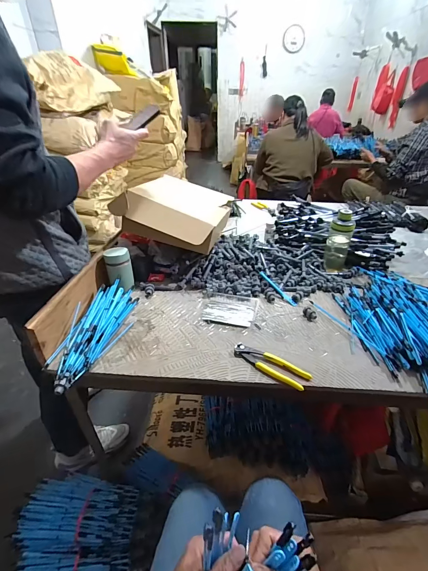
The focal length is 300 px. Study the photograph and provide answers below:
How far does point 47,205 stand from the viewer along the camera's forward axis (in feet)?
1.957

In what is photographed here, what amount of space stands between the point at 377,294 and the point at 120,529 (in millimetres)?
866

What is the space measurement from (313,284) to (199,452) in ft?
2.290

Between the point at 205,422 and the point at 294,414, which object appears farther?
the point at 205,422

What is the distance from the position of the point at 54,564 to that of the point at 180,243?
2.839 ft

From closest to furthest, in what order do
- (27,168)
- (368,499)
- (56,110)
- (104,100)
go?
(27,168)
(368,499)
(56,110)
(104,100)

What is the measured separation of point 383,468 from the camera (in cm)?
94.8

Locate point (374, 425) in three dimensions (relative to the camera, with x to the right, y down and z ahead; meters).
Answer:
(0.481, 0.418, 0.832)

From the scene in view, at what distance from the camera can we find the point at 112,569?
690 mm

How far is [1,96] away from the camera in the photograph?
52.1 centimetres

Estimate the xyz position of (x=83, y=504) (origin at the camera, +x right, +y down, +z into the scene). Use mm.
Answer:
(-324, 548, 720)

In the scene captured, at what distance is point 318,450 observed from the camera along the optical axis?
36.73 inches

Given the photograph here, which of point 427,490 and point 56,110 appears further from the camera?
point 56,110

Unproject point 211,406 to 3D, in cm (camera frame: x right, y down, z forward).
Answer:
(-0.6, 43.9, 104.0)

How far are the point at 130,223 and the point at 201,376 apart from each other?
1.614ft

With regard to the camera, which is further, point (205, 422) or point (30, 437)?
point (30, 437)

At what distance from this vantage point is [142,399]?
1306mm

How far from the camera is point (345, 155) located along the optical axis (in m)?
2.237

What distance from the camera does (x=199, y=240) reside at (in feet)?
2.668

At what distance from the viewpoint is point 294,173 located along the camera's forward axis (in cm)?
192.4

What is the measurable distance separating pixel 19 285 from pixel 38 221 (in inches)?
6.08

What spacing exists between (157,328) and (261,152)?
1.700 meters

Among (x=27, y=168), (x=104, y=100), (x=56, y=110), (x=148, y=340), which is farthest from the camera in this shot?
(x=104, y=100)
